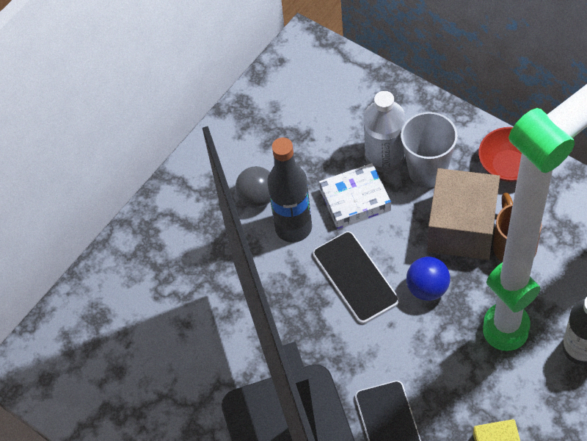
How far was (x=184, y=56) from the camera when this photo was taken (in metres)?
2.110

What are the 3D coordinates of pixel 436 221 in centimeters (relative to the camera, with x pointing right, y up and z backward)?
(21.8, -0.2, -194.6)

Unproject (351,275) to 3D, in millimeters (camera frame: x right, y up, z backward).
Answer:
(89, -85, -1993)

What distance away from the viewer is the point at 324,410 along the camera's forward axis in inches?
74.05

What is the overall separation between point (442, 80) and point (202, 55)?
0.507 m

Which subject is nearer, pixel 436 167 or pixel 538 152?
pixel 538 152

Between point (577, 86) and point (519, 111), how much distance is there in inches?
7.12

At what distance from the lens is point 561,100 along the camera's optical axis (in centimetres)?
223.4

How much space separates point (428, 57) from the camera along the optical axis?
2.394 m

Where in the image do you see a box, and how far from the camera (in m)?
(463, 213), 1.950 m

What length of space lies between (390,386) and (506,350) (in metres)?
0.184

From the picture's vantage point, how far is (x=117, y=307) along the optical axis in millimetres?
2002

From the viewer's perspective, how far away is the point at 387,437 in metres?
1.855

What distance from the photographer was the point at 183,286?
201.3 cm

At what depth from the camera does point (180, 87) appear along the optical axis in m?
2.152

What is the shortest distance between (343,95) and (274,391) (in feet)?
1.812

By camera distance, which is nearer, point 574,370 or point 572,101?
point 572,101

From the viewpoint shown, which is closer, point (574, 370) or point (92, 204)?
point (574, 370)
